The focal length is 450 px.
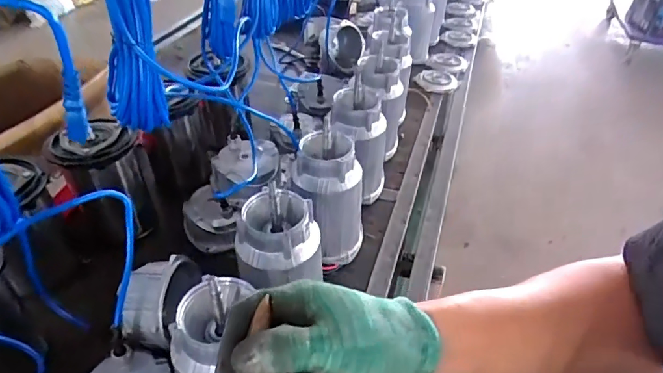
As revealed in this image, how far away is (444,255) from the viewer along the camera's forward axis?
1975mm

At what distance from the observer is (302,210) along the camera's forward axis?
616 millimetres

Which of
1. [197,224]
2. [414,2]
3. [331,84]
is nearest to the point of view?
[197,224]

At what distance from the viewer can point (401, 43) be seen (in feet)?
3.488

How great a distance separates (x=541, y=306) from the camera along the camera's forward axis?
357 millimetres

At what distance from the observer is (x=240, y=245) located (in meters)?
0.612

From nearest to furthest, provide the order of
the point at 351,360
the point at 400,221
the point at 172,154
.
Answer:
the point at 351,360, the point at 400,221, the point at 172,154

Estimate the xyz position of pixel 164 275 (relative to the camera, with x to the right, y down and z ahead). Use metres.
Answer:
(-0.236, 0.126, 0.635)

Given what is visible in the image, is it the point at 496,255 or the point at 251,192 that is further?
the point at 496,255

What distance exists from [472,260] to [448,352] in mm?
1804

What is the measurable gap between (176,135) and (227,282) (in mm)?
551

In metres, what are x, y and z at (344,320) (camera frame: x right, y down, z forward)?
(0.008, 0.086, 0.285)

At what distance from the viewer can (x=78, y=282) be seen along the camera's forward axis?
0.795 meters

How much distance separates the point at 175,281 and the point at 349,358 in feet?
1.553

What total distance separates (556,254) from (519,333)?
80.68 inches

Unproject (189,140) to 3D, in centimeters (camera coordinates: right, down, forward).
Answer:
(-31.7, -10.2, 100.1)

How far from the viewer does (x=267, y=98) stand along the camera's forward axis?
4.022 feet

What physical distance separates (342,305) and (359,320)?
0.014 metres

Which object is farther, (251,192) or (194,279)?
(251,192)

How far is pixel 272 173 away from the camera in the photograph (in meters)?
0.844

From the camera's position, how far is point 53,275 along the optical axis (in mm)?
781

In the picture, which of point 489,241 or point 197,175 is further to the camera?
point 489,241

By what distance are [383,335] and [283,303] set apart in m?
0.070
